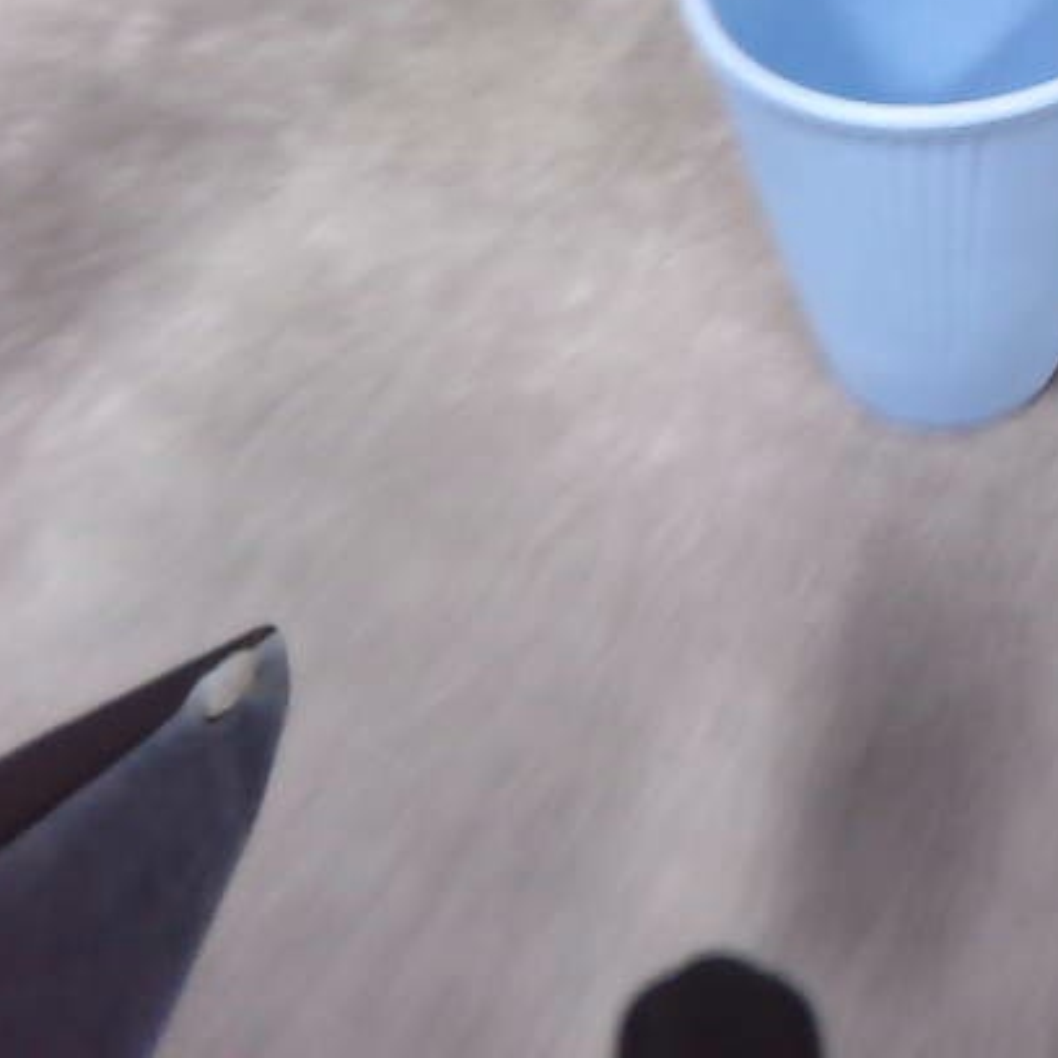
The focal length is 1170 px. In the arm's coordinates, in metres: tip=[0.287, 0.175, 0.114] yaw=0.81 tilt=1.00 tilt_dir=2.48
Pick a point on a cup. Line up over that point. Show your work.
Cup: pixel (934, 6)
Spot straight below the gripper: (778, 892)
Offset right in the picture ≈ 0.042 m
Offset up in the picture ≈ 0.141 m
Picture right, in the arm's axes = (cos(yaw), sin(yaw)) = (cos(0.81), sin(0.81)) = (0.689, 0.724)
Picture up, in the arm's axes = (-sin(yaw), cos(yaw)) = (-0.724, 0.689)
Move = offset right * picture right + offset up * picture up = 0.042 * (0.689, 0.724) + 0.141 * (-0.724, 0.689) = (-0.073, 0.128) m
Goal = tip + move = (0.287, 0.175) + (-0.073, 0.128) = (0.214, 0.303) m
Distance to move = sqrt((-0.073)^2 + 0.128^2) = 0.147 m
Lined up already (within 0.02 m)? 0.147 >= 0.02, so no
